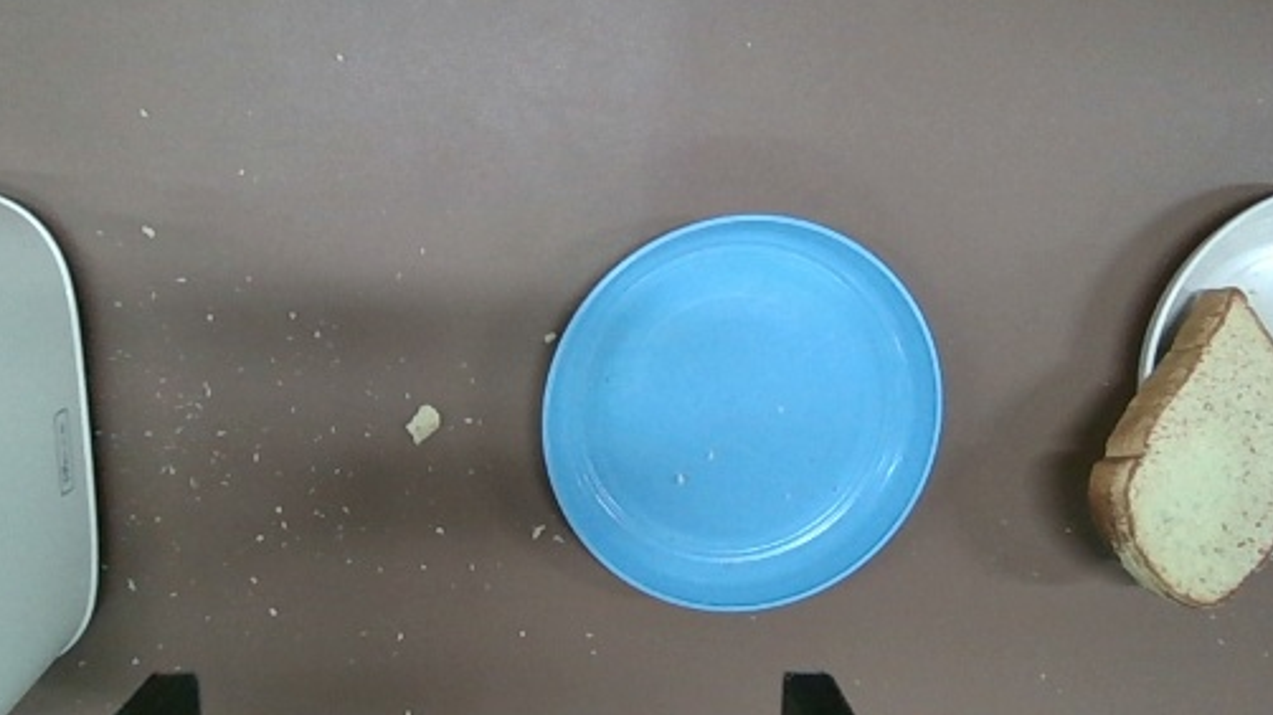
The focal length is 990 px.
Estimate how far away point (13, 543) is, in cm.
37.9
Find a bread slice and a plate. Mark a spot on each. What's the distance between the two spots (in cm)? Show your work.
Bread slice: pixel (1221, 439), depth ≈ 48.4 cm
Plate: pixel (741, 401), depth ≈ 49.1 cm
Difference across the image ≈ 23.9 cm
Depth difference = 49.1 − 48.4 = 0.7 cm
Straight-line distance = √(difference across the image² + depth difference²) = √(23.9² + 0.7²) = 23.9 cm
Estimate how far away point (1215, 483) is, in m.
0.485
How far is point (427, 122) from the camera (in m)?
0.462
